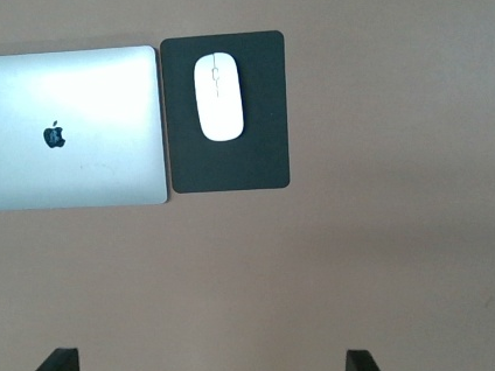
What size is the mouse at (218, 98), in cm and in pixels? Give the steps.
True size ≈ 11.2 cm
Endpoints: (213, 54), (224, 140)
Size in the image = √((224 - 213)² + (140 - 54)²) = 87 px
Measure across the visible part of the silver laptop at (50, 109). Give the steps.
True size ≈ 20.8 cm
Endpoints: (47, 54), (57, 206)
Size in the image = √((57 - 47)² + (206 - 54)²) = 152 px
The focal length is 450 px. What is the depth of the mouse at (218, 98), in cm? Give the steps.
Distance from the camera = focal length × true size / size in the image = 450 × 11.2 / 87 = 57.9 cm
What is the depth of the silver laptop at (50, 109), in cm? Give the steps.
Distance from the camera = focal length × true size / size in the image = 450 × 20.8 / 152 = 61.6 cm
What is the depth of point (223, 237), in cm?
64.4
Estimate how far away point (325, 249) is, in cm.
64.1
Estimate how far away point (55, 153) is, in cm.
62.5
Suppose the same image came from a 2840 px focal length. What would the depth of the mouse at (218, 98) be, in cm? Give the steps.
Distance from the camera = focal length × true size / size in the image = 2840 × 11.2 / 87 = 365.6 cm
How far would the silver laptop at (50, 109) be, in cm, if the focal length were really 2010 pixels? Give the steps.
Distance from the camera = focal length × true size / size in the image = 2010 × 20.8 / 152 = 275.1 cm
